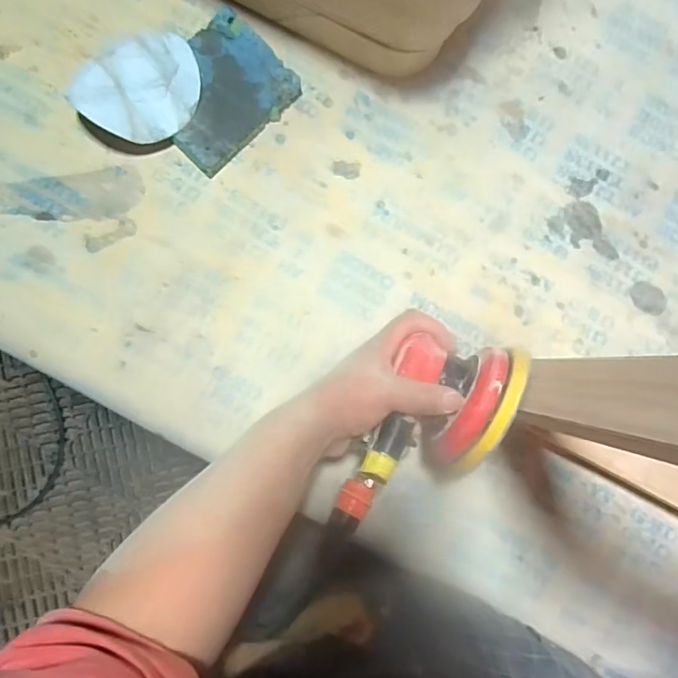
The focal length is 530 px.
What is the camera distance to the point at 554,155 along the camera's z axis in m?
0.511

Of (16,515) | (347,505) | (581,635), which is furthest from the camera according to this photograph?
(16,515)

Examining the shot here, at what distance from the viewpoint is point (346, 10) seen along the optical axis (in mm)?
443

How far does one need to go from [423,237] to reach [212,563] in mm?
326

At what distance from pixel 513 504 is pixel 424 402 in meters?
0.171

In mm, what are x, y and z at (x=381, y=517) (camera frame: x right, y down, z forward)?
(37, 156, 467)

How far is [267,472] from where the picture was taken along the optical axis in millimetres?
352

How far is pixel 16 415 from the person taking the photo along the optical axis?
123.9cm

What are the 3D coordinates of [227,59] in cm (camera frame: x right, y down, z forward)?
(-10.2, -25.4, 47.4)

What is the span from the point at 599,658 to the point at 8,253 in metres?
0.628

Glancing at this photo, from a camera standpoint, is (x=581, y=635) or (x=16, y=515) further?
(x=16, y=515)

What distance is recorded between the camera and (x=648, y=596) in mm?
479

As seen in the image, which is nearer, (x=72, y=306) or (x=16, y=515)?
(x=72, y=306)

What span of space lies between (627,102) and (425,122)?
0.658ft

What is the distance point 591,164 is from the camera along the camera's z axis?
0.514 meters

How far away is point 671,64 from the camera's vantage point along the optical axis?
1.730ft

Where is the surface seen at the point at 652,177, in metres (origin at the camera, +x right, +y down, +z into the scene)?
(0.304, -0.157, 0.518)

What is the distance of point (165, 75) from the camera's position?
464 mm

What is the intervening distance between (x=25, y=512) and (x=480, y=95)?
1295mm

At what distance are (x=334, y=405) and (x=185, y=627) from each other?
0.158 meters

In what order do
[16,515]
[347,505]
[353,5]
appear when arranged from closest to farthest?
[347,505] < [353,5] < [16,515]

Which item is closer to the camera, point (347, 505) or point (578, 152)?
point (347, 505)

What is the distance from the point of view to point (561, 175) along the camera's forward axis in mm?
511
